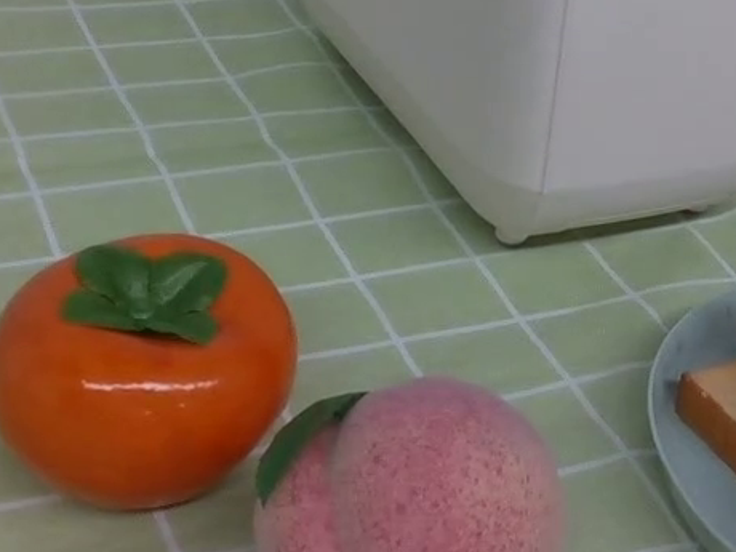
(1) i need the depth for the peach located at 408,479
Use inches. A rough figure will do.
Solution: 13 in
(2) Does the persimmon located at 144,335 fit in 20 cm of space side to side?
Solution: yes
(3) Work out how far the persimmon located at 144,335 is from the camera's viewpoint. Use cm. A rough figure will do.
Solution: 38 cm
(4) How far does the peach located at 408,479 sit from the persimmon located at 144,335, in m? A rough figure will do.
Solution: 0.09 m
